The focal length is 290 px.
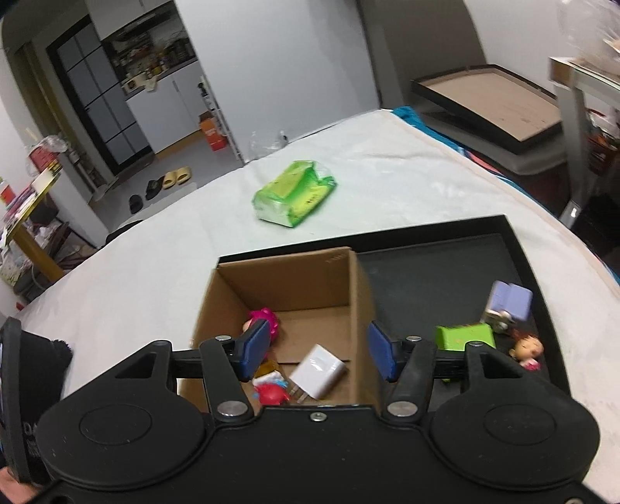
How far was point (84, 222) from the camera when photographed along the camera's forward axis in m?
1.33

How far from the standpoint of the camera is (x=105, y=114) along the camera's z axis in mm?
2113

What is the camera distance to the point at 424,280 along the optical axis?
1.060 feet

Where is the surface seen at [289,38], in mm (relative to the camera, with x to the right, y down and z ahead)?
(-145, -1104, 1157)

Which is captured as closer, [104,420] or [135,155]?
[104,420]

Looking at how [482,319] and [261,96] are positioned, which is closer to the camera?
[482,319]

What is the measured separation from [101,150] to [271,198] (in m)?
3.09

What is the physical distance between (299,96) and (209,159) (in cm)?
84.5

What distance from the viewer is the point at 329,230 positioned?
0.44 m

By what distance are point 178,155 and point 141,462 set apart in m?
2.61

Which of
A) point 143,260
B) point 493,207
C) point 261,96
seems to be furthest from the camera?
point 261,96

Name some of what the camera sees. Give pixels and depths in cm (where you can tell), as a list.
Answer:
- white-covered desk (387, 186): 47.0 cm
- green block (465, 337)
- black tray (519, 248): 28.0 cm
- dark-framed glass door (97, 100)
- yellow side table (37, 253)

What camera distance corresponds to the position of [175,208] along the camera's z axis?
629mm

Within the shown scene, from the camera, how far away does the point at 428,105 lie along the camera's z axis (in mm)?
687

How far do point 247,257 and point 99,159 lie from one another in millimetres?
3115

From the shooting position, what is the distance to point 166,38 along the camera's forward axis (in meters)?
1.85

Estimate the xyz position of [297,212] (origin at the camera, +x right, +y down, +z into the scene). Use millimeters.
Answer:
(-34, -69, 455)

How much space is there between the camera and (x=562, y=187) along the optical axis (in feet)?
1.89
